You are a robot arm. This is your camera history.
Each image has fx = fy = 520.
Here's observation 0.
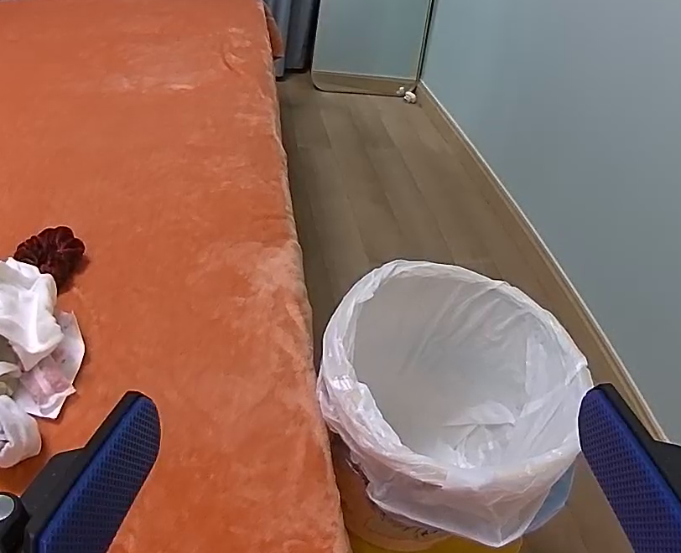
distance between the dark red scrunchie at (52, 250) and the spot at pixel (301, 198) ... 1.050 m.
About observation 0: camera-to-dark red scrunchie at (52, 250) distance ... 0.485 m.
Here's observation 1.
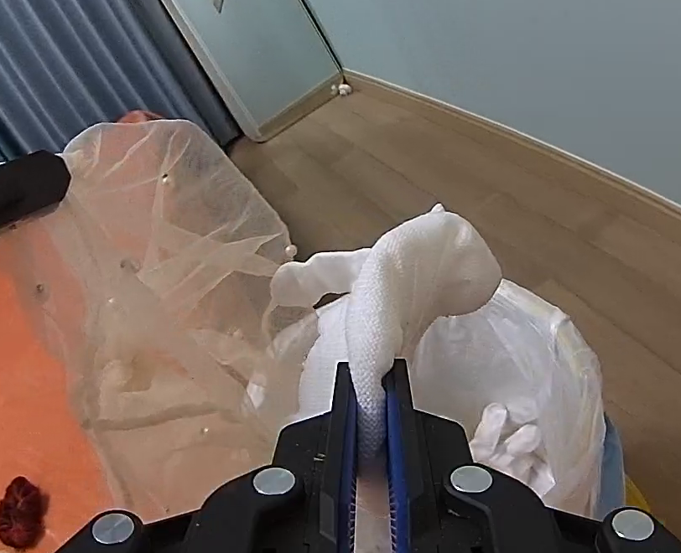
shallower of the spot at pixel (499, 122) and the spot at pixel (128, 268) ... The spot at pixel (128, 268).
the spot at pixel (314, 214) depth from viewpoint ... 1.520 m.
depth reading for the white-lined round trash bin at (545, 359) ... 0.343 m.
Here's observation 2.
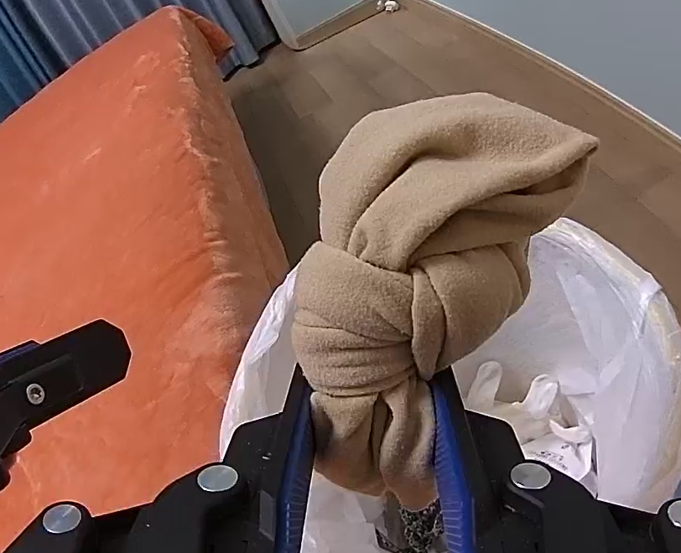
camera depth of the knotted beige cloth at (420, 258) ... 0.097 m.
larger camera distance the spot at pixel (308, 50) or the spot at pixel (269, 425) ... The spot at pixel (308, 50).
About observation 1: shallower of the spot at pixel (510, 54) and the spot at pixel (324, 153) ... The spot at pixel (510, 54).
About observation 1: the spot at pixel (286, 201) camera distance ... 1.652 m.
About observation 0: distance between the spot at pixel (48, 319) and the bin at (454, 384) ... 0.458 m.
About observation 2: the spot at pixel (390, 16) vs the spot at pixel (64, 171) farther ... The spot at pixel (390, 16).
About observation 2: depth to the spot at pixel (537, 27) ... 1.121 m.
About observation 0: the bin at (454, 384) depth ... 0.617 m.
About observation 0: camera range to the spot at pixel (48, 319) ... 0.375 m.
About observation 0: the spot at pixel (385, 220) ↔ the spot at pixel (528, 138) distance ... 0.497 m.
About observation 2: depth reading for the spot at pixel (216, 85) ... 1.069 m.
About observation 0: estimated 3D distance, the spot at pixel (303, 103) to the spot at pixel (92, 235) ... 1.601 m.
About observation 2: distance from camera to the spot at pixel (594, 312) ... 0.293 m.
